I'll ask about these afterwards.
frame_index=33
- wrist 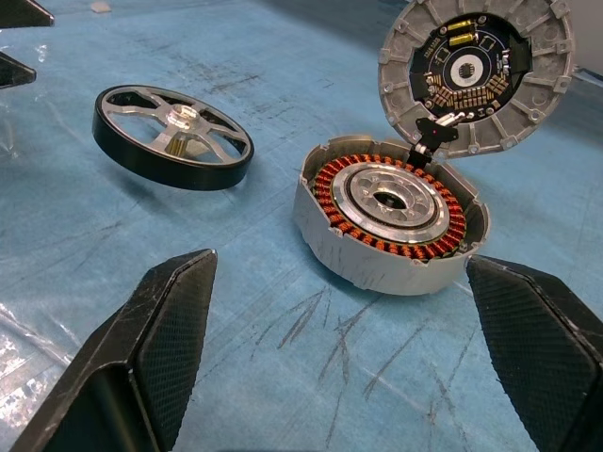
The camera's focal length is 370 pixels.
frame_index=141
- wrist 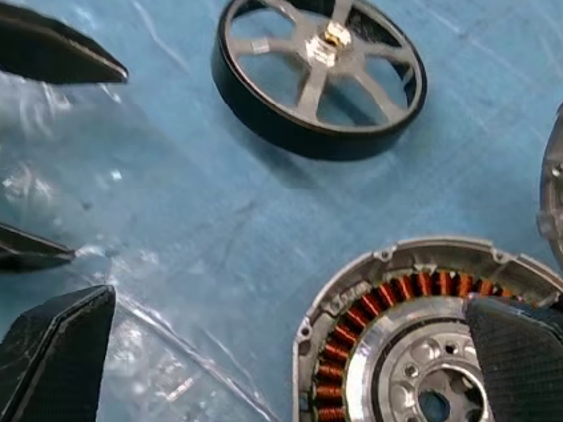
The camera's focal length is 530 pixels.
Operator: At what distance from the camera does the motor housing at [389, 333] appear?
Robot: ~16.0 centimeters
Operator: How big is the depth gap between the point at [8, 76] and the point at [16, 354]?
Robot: ~16.3 centimeters
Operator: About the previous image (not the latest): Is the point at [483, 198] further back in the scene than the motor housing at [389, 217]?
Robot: yes
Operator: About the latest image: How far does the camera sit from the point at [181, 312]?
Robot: ~18.5 centimeters
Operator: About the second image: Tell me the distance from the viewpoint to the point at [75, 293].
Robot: ~9.0 centimeters
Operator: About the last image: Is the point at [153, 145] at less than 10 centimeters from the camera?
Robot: no
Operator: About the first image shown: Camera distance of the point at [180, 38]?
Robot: ~35.5 centimeters
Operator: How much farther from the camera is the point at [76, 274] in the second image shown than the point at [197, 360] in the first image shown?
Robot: 10.4 centimeters
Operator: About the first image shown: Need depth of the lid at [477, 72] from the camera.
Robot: ~19.6 centimeters
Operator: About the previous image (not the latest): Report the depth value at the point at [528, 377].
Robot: ~7.4 centimeters
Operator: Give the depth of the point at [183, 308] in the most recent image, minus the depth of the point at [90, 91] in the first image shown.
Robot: -7.2 centimeters
